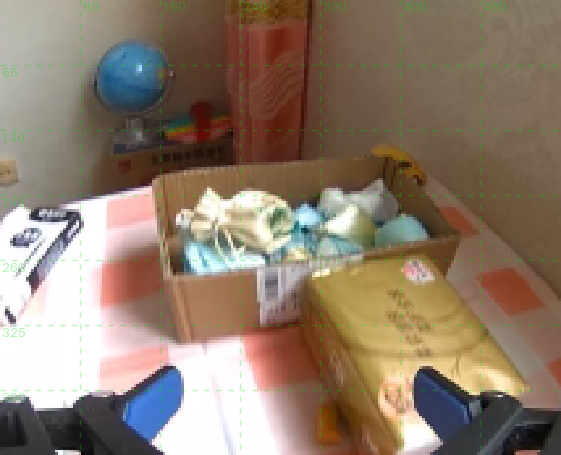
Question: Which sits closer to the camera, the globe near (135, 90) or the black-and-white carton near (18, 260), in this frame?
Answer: The black-and-white carton.

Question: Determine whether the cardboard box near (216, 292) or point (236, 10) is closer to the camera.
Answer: The cardboard box near (216, 292).

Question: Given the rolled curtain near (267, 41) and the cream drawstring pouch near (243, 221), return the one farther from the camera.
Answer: The rolled curtain.

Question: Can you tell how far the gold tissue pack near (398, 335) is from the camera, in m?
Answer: 0.215 m.

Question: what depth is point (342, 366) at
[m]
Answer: 0.216 m.

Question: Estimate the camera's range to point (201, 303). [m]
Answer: 0.255 m.

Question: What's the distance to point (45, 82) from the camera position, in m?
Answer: 1.000 m.

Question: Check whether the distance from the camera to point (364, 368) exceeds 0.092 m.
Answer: Yes.

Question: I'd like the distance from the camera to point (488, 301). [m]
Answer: 0.320 m.

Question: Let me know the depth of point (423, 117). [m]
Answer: 0.516 m.

